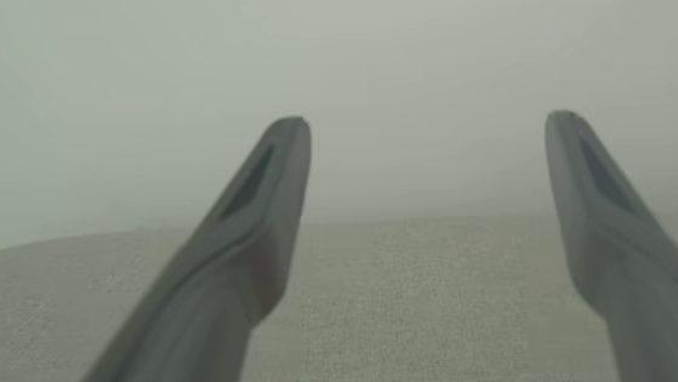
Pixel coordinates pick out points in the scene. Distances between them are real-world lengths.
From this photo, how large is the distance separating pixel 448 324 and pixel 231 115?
380mm

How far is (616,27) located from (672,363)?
0.604 metres

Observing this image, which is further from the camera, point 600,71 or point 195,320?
point 600,71

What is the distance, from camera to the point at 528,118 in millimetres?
631

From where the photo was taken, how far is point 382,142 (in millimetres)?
661

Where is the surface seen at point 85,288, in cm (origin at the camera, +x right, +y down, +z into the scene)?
(-17.0, 6.4, 46.4)

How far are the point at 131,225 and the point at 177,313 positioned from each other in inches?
27.50

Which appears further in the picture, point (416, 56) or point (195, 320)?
point (416, 56)

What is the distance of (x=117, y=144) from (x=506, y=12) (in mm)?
440

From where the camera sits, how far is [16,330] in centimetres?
42.9

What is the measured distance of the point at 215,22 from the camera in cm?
62.0

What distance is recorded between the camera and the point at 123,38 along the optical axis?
0.639 metres

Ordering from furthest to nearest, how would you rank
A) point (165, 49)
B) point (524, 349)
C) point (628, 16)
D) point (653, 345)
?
point (165, 49)
point (628, 16)
point (524, 349)
point (653, 345)

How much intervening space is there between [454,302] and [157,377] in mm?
338

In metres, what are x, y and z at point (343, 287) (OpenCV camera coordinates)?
(0.005, 0.063, 0.423)

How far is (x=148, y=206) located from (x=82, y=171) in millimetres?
78

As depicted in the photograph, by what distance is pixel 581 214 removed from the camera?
80mm

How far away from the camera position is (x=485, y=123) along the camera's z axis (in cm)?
63.9

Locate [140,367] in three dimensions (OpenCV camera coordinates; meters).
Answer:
(-0.020, 0.018, 0.072)

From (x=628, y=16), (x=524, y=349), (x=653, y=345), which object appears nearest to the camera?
(x=653, y=345)

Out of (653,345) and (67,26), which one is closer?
(653,345)

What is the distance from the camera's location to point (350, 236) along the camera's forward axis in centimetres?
48.8

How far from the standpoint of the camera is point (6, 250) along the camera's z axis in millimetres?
550
